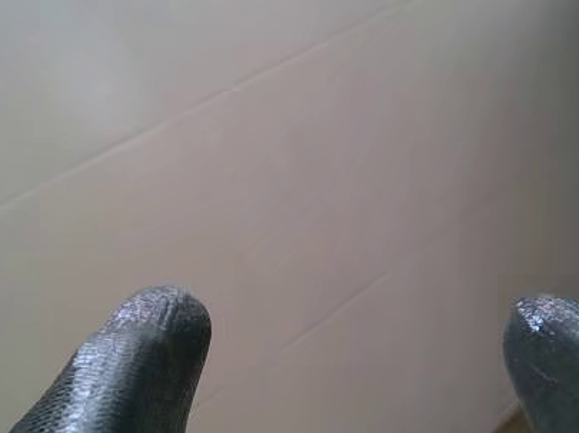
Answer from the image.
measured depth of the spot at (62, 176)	15 inches.
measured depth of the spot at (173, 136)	16 inches.
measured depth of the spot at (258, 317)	20 inches.
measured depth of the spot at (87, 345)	3 inches.
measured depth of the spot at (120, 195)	16 inches.
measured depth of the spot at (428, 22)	19 inches.
